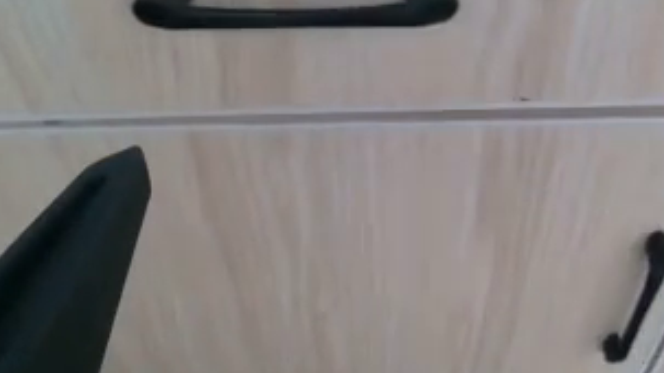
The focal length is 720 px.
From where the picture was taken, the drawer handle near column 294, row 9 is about twenty-nine centimetres away.
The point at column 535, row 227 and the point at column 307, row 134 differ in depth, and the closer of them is the point at column 307, row 134.
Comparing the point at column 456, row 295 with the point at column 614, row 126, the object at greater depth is the point at column 456, row 295.
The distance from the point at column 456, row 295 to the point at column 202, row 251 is seventeen centimetres.
